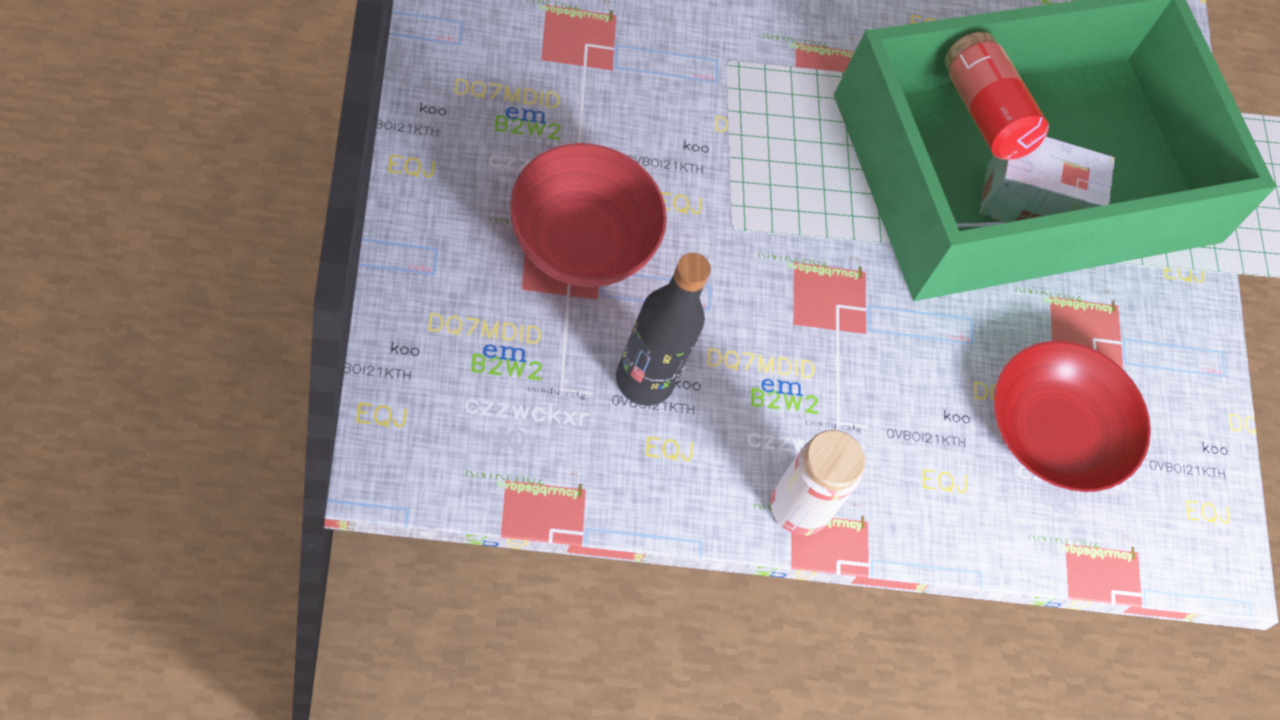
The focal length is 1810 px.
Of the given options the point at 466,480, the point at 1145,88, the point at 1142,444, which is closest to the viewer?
the point at 466,480

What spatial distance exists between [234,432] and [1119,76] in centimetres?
129.4

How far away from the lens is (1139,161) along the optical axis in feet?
6.642

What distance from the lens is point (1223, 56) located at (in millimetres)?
3204

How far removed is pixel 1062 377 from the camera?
1.874 meters

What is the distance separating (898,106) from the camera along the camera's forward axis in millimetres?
1849

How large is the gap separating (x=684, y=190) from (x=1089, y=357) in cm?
45.2

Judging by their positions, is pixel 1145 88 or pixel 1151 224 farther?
pixel 1145 88

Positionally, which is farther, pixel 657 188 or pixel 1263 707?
pixel 1263 707

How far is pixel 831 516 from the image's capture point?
5.650 feet

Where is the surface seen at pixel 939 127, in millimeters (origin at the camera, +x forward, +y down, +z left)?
(1994, -256, -329)

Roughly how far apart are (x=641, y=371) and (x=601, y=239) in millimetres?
189

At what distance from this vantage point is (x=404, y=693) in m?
2.444

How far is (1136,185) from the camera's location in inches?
79.10

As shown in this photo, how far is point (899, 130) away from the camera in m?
1.851

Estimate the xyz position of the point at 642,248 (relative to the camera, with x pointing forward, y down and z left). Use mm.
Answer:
(1832, -113, -3)

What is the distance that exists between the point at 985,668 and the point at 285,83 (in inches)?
54.44
